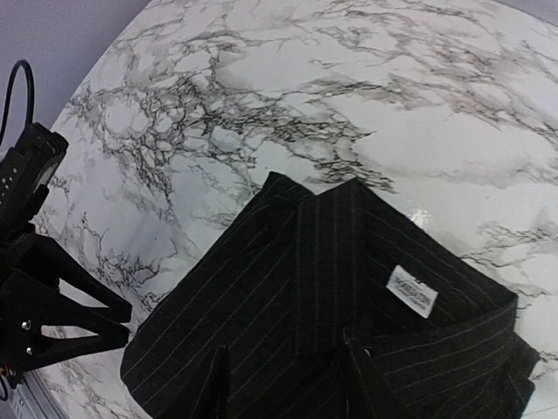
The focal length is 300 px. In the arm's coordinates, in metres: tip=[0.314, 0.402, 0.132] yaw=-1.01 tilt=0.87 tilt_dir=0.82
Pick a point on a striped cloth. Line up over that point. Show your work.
Striped cloth: at (261, 297)
Spot straight below the gripper: (310, 343)
Gap right in the picture ≈ -0.030 m
Gap up in the picture ≈ 0.029 m
Picture right, in the arm's axes = (cos(yaw), sin(yaw)) = (cos(-1.01), sin(-1.01)) = (0.532, -0.847)
Picture up, in the arm's axes = (-sin(yaw), cos(yaw)) = (0.847, 0.532)
Move = gap right * picture right + gap up * picture up = -0.030 * (0.532, -0.847) + 0.029 * (0.847, 0.532) = (0.009, 0.041) m
Goal = tip + move = (0.314, 0.402) + (0.009, 0.041) = (0.323, 0.443) m
Length of the move = sqrt(0.009^2 + 0.041^2) = 0.042 m
Already lined up (within 0.02 m)? 0.042 >= 0.02, so no
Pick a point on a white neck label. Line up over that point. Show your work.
White neck label: at (410, 289)
Spot straight below the gripper: (310, 343)
Gap right in the picture ≈ 0.061 m
Gap up in the picture ≈ 0.027 m
Picture right, in the arm's axes = (cos(yaw), sin(yaw)) = (cos(-1.01), sin(-1.01)) = (0.532, -0.847)
Picture up, in the arm's axes = (-sin(yaw), cos(yaw)) = (0.847, 0.532)
Move = gap right * picture right + gap up * picture up = 0.061 * (0.532, -0.847) + 0.027 * (0.847, 0.532) = (0.055, -0.037) m
Goal = tip + move = (0.314, 0.402) + (0.055, -0.037) = (0.369, 0.365) m
Length of the move = sqrt(0.055^2 + (-0.037)^2) = 0.066 m
Already lined up (within 0.02 m)? 0.066 >= 0.02, so no
